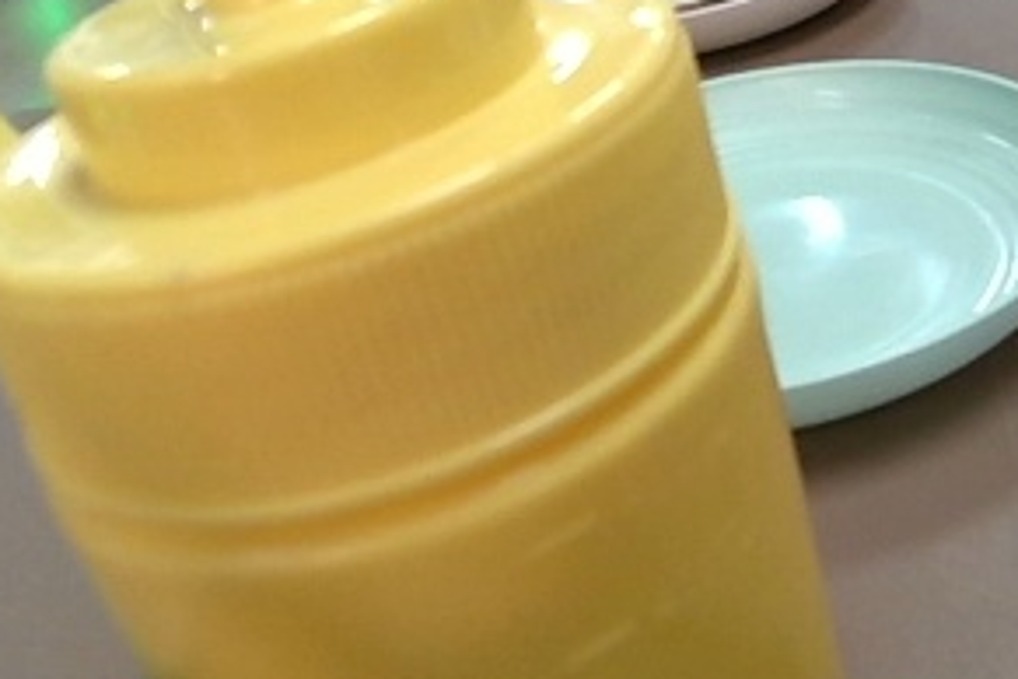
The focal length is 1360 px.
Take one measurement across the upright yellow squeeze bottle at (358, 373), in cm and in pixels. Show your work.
Real size ≈ 5.6 cm
Opposite edges: (38, 466), (751, 260)
Apparent size = sqrt((751 - 38)^2 + (466 - 260)^2) = 742 px
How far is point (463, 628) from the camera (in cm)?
9.6
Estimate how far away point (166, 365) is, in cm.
8.7
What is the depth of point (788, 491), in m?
0.12
